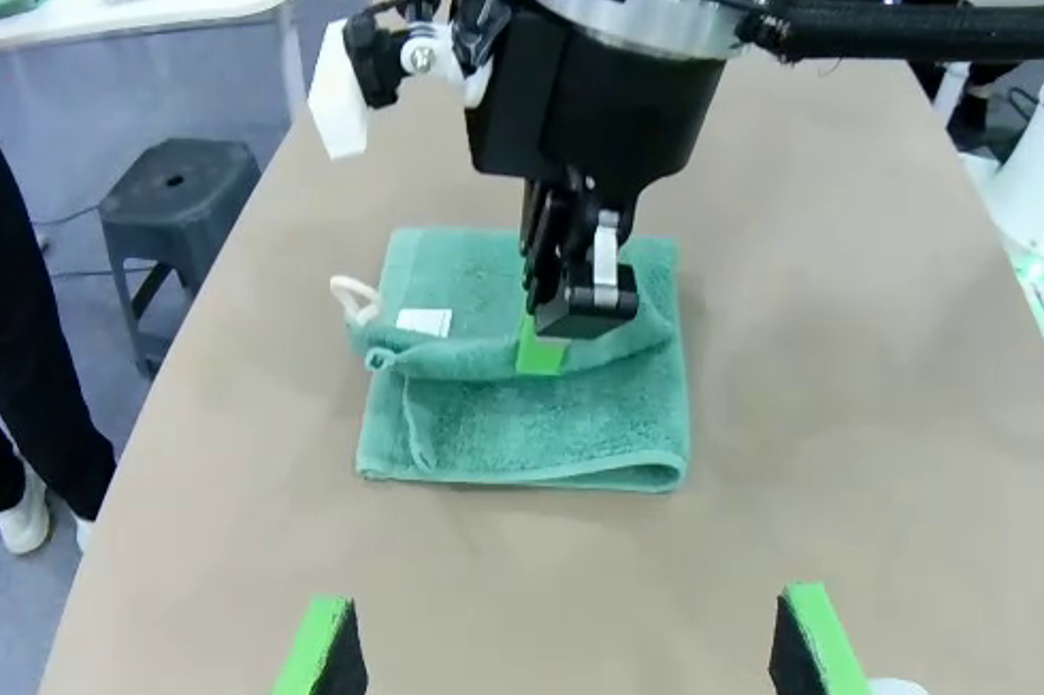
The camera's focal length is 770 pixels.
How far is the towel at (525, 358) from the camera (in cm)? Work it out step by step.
True size ≈ 18.5 cm
Endpoints: (364, 352), (685, 364)
Apparent size = √((685 - 364)² + (364 - 352)²) = 321 px
Distance = focal length × true size / apparent size = 770 × 18.5 / 321 = 44.4 cm
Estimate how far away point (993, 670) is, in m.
0.345
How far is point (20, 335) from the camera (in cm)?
81.5
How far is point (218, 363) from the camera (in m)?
0.435
